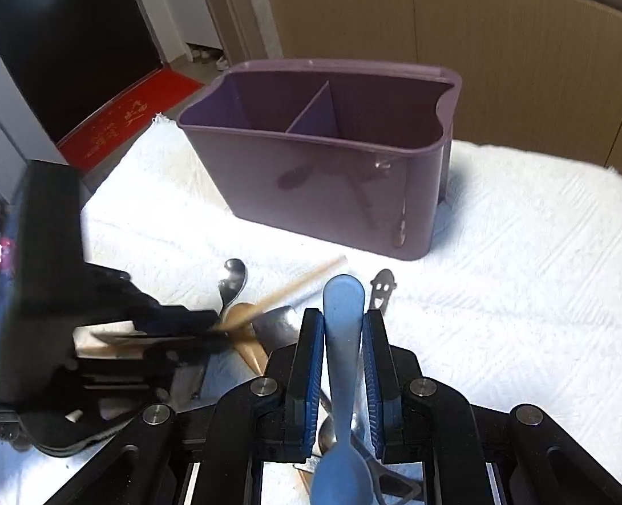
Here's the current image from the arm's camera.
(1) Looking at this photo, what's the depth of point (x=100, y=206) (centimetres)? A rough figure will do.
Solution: Roughly 38 cm.
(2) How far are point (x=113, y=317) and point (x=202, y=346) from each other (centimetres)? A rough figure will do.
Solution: Roughly 6 cm.
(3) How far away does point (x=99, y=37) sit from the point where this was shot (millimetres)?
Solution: Roughly 1619 mm.
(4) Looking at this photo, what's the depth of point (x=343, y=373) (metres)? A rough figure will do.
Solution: Roughly 0.12 m.
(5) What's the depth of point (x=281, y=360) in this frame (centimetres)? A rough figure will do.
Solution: Roughly 9 cm.
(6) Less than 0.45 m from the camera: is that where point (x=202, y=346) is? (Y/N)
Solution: Y.
